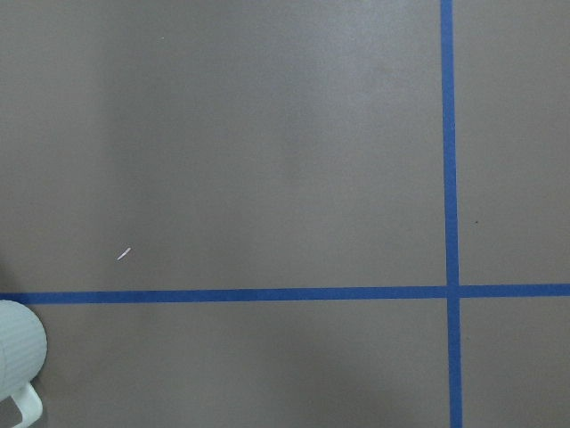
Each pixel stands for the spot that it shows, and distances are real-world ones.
Question: How distant is pixel (204, 129) from pixel (114, 45)?
Answer: 107 millimetres

Question: What's the camera depth reading for pixel (204, 129)?
Answer: 349 millimetres

Question: Any idea how far pixel (73, 220) is from pixel (200, 204)?
Answer: 110 millimetres

